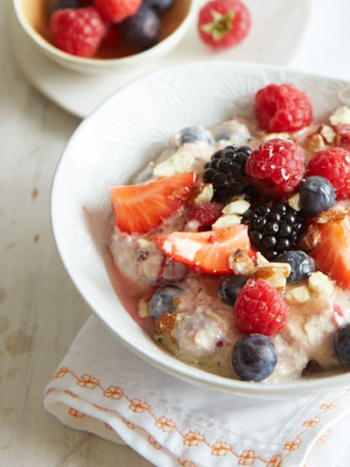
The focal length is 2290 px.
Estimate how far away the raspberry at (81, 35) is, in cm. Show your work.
Edge pixels: (49, 30), (107, 30)
Actual size ≈ 2.6 cm
Size in the image = 107 − 49 = 58 px
Distance = focal length × actual size ÷ size in the image = 2290 × 2.6 ÷ 58 = 102.7 cm
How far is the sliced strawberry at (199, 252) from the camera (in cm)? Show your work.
Edge pixels: (157, 247), (248, 236)
Actual size ≈ 3.7 cm
Size in the image = √((248 − 157)² + (247 − 236)²) = 92 px
Distance = focal length × actual size ÷ size in the image = 2290 × 3.7 ÷ 92 = 92.1 cm
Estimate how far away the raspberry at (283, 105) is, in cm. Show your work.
Edge pixels: (254, 109), (312, 109)
Actual size ≈ 2.5 cm
Size in the image = 312 − 254 = 58 px
Distance = focal length × actual size ÷ size in the image = 2290 × 2.5 ÷ 58 = 98.7 cm
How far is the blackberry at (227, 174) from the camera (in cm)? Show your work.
Edge pixels: (227, 146), (227, 202)
Actual size ≈ 2.3 cm
Size in the image = 202 − 146 = 56 px
Distance = focal length × actual size ÷ size in the image = 2290 × 2.3 ÷ 56 = 94.1 cm
